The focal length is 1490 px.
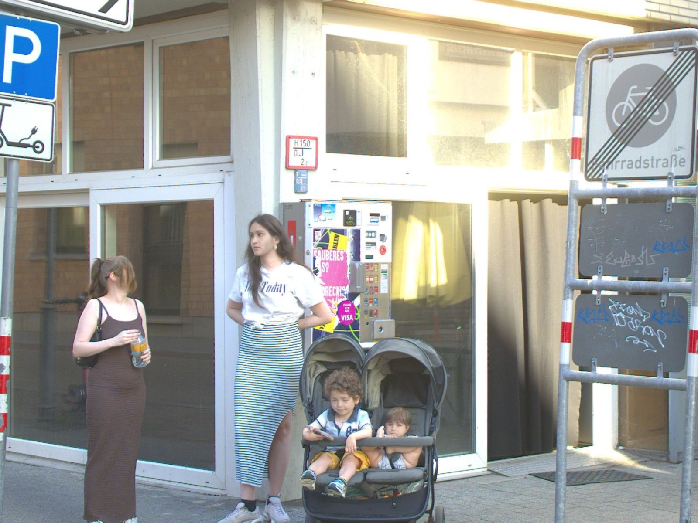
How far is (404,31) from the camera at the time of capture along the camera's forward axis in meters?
9.80

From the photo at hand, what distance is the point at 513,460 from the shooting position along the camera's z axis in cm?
1052

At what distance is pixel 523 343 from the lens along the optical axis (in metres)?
10.7

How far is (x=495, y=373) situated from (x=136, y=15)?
145 inches

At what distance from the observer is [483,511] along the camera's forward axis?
30.4 feet

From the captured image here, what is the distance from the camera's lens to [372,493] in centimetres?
740

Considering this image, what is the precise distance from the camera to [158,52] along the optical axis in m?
9.99

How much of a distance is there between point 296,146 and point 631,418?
3.85m

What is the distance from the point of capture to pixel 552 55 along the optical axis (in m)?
10.8

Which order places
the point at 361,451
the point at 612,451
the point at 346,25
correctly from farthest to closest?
the point at 612,451, the point at 346,25, the point at 361,451

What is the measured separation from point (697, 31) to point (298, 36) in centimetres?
361

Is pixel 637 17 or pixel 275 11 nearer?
pixel 275 11

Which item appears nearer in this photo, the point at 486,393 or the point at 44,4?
the point at 44,4

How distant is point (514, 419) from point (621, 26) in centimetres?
290

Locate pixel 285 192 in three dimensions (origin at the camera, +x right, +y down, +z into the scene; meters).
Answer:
(-0.38, -0.41, 8.98)

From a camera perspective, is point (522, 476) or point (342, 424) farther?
point (522, 476)

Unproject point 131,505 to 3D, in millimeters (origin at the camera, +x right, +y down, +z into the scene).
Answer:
(-1190, 1331, 8178)

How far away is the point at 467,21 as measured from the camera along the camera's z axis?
9.69m

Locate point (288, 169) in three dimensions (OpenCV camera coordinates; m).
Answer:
(-0.36, -0.55, 8.94)

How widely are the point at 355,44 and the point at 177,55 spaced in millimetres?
1256

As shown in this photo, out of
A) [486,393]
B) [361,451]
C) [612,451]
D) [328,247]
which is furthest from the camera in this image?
[612,451]

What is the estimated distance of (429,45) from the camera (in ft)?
32.6

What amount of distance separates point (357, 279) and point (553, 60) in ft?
9.36
